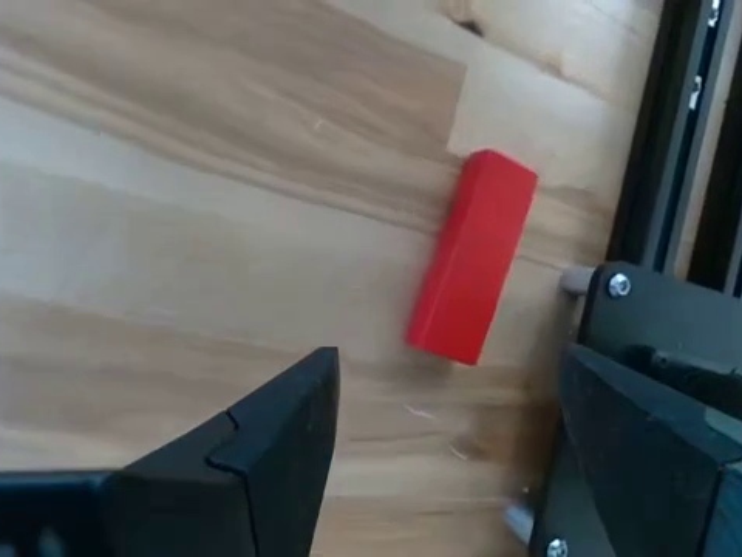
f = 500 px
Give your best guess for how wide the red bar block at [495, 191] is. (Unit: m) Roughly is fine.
Approximately 0.03 m.
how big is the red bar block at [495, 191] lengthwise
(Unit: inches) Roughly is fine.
Around 3 in long.
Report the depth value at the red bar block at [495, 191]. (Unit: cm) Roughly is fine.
Approximately 18 cm.
